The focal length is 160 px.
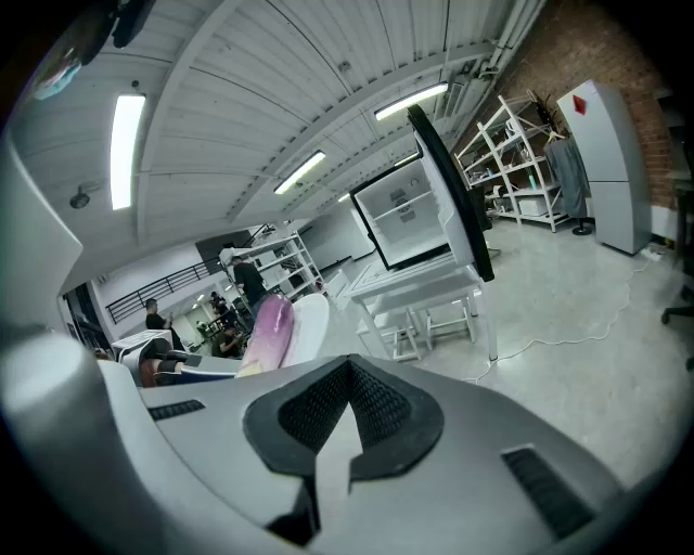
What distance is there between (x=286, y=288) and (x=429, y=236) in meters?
4.072

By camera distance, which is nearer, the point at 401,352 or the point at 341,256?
the point at 401,352

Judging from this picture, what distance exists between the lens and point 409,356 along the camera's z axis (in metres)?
1.138

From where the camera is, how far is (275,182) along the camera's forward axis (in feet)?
9.289

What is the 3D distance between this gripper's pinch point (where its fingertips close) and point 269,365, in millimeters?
81

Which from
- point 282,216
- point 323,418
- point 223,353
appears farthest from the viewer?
point 282,216

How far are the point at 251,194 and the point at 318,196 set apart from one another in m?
2.207

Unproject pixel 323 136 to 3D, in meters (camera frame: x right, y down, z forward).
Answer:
(-0.414, -2.262, 2.168)

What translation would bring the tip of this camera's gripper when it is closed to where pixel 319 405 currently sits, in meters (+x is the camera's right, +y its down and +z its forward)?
(-0.009, 0.016, -0.034)

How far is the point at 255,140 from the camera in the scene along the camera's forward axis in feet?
5.386

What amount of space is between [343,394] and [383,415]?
0.036 metres

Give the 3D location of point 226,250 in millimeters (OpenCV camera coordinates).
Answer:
(-2241, -449, 2562)

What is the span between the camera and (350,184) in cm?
461.8

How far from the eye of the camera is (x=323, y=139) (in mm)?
2262

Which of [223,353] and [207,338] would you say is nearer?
[223,353]

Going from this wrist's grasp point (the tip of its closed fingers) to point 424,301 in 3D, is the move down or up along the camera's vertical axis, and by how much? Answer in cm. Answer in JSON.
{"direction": "down", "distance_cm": 9.1}

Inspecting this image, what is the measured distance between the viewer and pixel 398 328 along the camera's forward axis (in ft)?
4.977

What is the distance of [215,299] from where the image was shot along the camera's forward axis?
11.088ft

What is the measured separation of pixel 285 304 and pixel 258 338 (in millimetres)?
58

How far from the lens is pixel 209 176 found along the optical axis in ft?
5.673

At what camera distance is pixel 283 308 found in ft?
0.654

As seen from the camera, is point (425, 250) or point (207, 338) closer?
point (425, 250)

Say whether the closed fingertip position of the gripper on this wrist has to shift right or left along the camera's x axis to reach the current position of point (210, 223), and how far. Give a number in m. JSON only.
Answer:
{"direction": "left", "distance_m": 2.946}

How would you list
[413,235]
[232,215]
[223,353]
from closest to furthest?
[413,235] → [223,353] → [232,215]

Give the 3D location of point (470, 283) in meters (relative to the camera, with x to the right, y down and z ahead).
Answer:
(0.618, 0.040, 0.730)

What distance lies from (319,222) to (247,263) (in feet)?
9.587

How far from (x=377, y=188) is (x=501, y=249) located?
2154 mm
